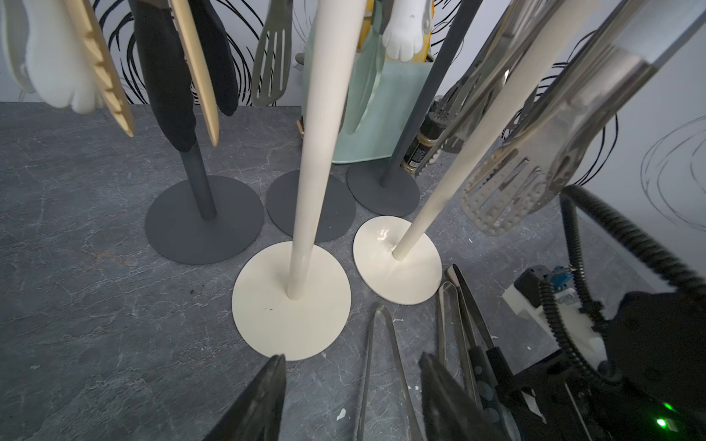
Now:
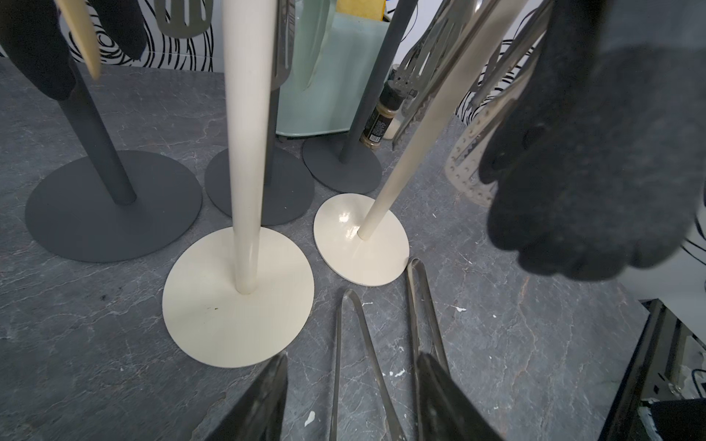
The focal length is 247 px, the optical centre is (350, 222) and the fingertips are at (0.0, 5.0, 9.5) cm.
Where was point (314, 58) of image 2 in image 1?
[367, 98]
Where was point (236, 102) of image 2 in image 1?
[311, 149]
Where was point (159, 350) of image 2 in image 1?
[228, 337]
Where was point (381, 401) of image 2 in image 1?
[405, 411]
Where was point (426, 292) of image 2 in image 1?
[457, 316]
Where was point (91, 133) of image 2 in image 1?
[194, 167]
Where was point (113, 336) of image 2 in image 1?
[197, 322]
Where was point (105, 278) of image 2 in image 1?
[193, 276]
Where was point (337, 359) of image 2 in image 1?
[367, 366]
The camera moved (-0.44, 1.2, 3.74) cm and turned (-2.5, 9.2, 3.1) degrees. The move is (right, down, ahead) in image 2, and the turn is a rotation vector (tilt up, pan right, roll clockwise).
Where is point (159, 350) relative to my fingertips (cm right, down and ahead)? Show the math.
In image 1: (228, 337)
Lens distortion: small
Without the rotation = (228, 337) rotated by (2.5, -9.2, -3.1) degrees = (184, 342)
Parallax in x = 184 - 159 = 25 px
Pixels from centre = 184 - 350 = -166 px
Depth = (focal length * move right - pixels from centre * move ahead) / parallax = (247 * (-0.44) - (-166) * 3.74) / 25 = (-108.68 - (-620.84)) / 25 = 512.16 / 25 = 20.5 cm
Right of the camera ≈ -15.9 cm
Down from the camera ≈ 9.9 cm
From the fingertips = (right, down, depth) - fingertips = (-15.9, 9.9, 20.5) - (0.0, 5.0, 9.5) = (-15.9, 4.9, 11.0) cm
Would closing now pinch that exact spot? no
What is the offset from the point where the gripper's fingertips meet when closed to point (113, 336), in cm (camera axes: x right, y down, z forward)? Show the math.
In image 1: (197, 322)
Lens distortion: small
Without the rotation = (197, 322) rotated by (2.5, -9.2, -3.1) degrees = (146, 331)
Parallax in x = 146 - 113 = 33 px
Pixels from centre = 146 - 350 = -204 px
Depth = (focal length * move right - pixels from centre * move ahead) / parallax = (247 * (-0.44) - (-204) * 3.74) / 33 = (-108.68 - (-762.96)) / 33 = 654.28 / 33 = 19.8 cm
Right of the camera ≈ -19.1 cm
Down from the camera ≈ 8.5 cm
From the fingertips = (right, down, depth) - fingertips = (-19.1, 8.5, 19.8) - (0.0, 5.0, 9.5) = (-19.1, 3.5, 10.3) cm
Would closing now pinch that exact spot? no
